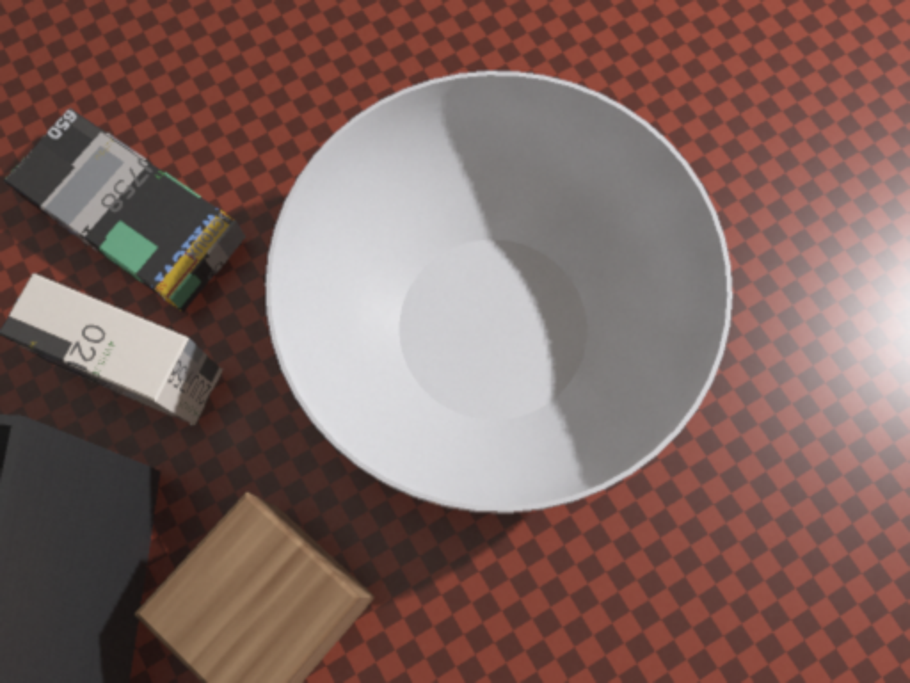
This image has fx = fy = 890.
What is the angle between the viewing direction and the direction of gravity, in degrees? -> 16
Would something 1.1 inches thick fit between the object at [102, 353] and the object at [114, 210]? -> nope
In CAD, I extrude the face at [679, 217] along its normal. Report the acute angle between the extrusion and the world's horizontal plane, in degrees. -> 15
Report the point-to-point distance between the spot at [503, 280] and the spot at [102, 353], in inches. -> 6.2
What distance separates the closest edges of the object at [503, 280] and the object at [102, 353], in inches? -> 1.3
